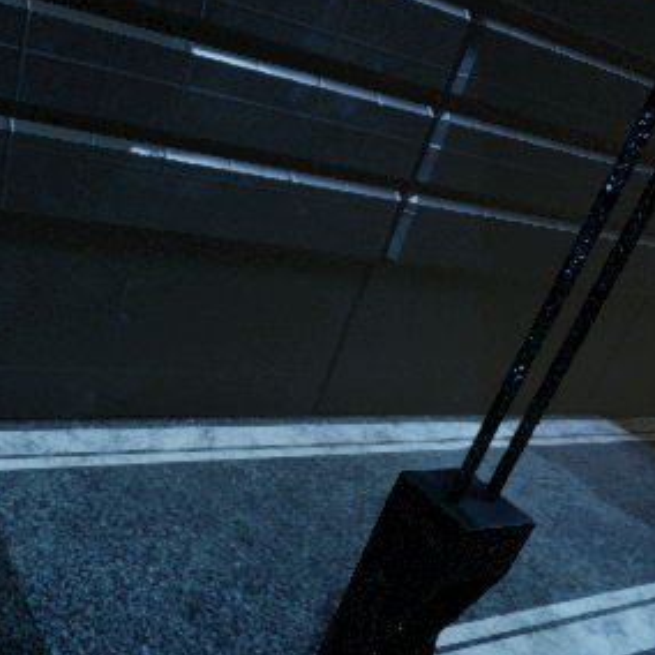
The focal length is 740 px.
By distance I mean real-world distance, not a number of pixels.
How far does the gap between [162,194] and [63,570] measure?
3.66 meters

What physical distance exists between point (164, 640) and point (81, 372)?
3.33 m

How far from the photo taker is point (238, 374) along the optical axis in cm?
902

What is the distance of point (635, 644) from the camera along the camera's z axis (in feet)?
25.6

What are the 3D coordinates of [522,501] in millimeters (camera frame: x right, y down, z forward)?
(2371, 2264, 9946)

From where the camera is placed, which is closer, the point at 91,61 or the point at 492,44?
the point at 91,61

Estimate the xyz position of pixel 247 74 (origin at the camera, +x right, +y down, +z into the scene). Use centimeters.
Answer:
(-81, -232, 720)

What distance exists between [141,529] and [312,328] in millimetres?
3734

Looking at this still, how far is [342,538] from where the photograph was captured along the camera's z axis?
7614 millimetres

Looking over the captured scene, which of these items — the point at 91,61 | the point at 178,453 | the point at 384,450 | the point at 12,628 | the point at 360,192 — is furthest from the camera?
the point at 384,450

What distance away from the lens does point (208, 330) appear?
27.7 ft

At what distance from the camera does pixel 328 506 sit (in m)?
8.12

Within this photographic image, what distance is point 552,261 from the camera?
11.2 m

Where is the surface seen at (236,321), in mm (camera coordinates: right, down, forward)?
(-1100, -47, 8642)

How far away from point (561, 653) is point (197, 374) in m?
4.66

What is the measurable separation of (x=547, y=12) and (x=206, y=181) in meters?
4.30

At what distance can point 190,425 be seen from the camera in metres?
8.74

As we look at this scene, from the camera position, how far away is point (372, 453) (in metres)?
9.77

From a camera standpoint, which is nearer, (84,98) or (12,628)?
(12,628)

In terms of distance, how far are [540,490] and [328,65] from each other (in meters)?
6.13

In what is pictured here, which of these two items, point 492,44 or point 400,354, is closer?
point 492,44

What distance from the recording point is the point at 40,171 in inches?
249

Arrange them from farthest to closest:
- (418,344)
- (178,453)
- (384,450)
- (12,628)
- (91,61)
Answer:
(418,344)
(384,450)
(178,453)
(91,61)
(12,628)
